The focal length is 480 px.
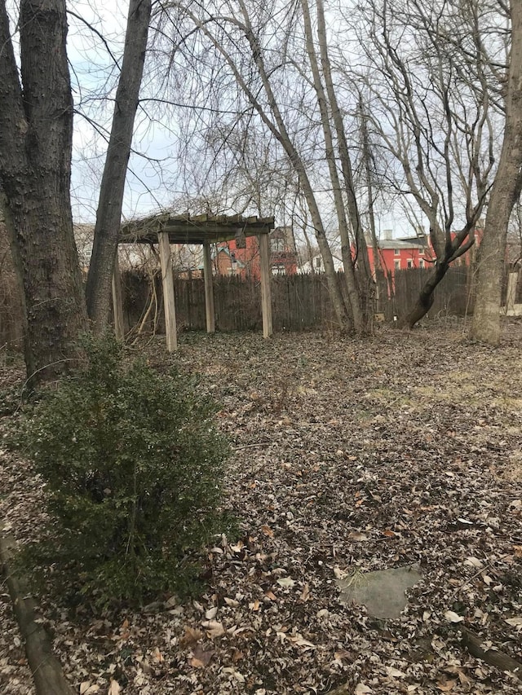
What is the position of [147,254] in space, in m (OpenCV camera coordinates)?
(-3.05, -2.49, 12.94)

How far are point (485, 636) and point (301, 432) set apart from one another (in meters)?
2.44

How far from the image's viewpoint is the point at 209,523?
206cm

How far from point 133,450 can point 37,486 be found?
173cm

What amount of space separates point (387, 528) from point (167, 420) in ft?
4.70

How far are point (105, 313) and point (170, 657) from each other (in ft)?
12.2

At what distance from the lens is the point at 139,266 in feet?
42.6

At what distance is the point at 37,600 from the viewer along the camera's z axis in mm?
2059

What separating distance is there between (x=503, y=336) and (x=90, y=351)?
953 cm

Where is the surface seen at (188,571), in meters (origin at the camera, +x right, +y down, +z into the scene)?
(-0.30, 0.93, 2.01)

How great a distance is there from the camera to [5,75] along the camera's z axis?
413 cm

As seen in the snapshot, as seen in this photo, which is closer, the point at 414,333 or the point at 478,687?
the point at 478,687

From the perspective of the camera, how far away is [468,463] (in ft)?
11.1

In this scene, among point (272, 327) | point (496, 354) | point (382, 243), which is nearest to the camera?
point (496, 354)

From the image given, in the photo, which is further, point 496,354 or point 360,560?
point 496,354

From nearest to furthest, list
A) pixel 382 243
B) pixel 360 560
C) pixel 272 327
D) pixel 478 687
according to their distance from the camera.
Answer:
pixel 478 687
pixel 360 560
pixel 272 327
pixel 382 243

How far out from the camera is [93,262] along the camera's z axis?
4898 mm

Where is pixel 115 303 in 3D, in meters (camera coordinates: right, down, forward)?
(-3.49, -1.06, 11.58)

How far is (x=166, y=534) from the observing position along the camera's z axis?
6.55 feet

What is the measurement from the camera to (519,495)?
287 cm

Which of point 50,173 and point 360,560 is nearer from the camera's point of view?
point 360,560

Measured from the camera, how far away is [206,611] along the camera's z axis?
2053 millimetres

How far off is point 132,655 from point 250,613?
50 centimetres
